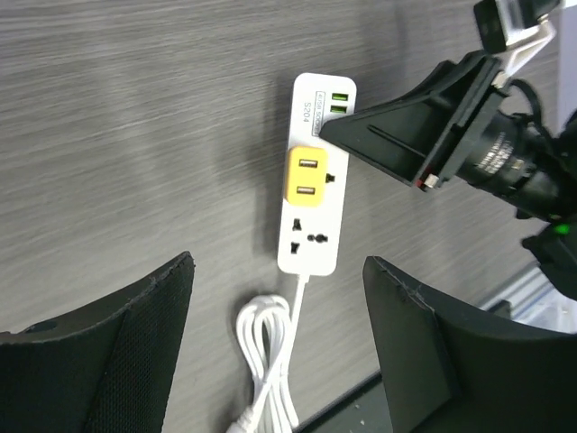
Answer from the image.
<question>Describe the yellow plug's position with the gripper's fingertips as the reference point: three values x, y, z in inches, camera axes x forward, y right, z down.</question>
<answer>(3.5, 0.6, -2.2)</answer>
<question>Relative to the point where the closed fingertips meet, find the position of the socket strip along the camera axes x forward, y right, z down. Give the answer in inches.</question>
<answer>(4.8, 1.2, -4.3)</answer>
